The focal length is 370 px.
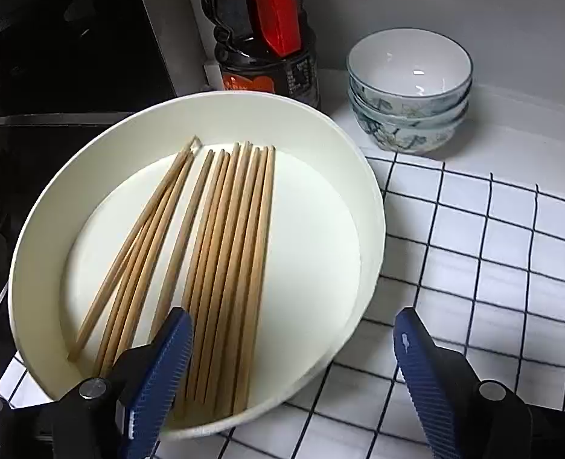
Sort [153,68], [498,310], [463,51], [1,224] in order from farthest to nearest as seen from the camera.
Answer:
[153,68] > [1,224] > [463,51] > [498,310]

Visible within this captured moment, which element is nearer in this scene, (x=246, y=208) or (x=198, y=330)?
(x=198, y=330)

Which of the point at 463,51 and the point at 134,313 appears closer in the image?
the point at 134,313

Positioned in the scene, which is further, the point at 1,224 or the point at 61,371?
the point at 1,224

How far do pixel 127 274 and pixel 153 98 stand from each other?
0.247 metres

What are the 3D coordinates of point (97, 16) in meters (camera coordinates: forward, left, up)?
(0.335, 0.214, 0.242)

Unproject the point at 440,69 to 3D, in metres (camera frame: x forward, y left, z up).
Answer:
(0.294, -0.144, 0.147)

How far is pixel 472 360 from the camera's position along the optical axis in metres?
0.235

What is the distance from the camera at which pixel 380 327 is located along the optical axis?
10.31 inches

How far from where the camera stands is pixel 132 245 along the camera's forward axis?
0.305m

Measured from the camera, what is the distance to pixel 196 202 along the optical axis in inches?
12.66

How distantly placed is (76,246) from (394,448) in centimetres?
31.7

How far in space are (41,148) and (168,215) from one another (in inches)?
13.49

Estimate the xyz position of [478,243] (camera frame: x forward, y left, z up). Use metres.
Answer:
(0.284, -0.167, -0.012)

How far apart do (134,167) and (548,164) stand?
0.446 m

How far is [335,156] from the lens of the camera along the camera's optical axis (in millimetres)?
285

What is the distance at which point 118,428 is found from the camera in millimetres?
70

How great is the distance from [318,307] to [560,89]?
359 mm

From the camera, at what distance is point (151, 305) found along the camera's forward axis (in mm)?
272

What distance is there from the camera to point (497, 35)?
0.978ft

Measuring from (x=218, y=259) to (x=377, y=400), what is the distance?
159mm

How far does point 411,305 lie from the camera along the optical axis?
26.8 centimetres

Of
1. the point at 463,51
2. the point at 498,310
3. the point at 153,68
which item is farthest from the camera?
the point at 153,68
